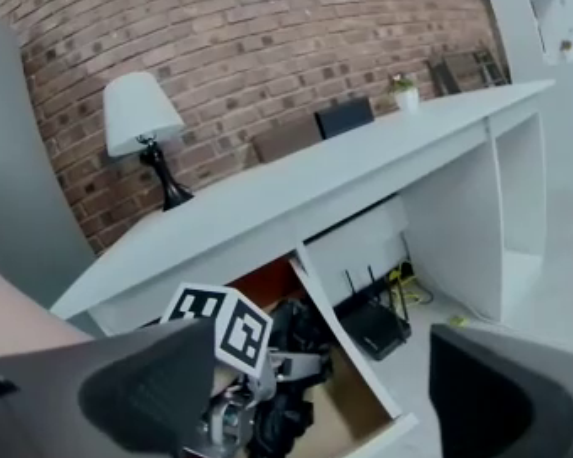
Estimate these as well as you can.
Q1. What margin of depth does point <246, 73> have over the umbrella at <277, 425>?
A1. About 45 centimetres.

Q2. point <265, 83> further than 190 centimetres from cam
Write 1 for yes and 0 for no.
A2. 0

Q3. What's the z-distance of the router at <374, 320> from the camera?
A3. About 94 centimetres.

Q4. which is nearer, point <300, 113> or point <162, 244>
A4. Point <162, 244>.

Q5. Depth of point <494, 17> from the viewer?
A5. About 95 centimetres.

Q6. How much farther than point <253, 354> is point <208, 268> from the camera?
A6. About 11 centimetres.

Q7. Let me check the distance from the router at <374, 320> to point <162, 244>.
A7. About 84 centimetres.

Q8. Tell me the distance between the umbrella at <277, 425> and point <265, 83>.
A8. About 90 centimetres.

